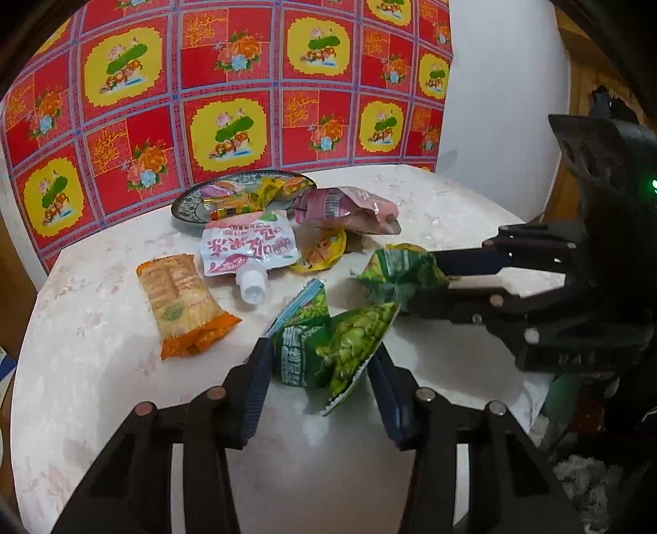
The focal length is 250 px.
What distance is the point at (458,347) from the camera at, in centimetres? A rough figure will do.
roughly 14 cm

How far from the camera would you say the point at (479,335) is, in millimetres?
roughly 143 mm

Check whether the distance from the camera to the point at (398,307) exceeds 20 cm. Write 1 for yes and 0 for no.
0

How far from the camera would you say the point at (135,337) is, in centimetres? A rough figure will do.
roughly 13 cm

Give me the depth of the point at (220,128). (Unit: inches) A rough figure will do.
roughly 11 in

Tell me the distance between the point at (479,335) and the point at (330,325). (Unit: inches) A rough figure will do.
roughly 4 in

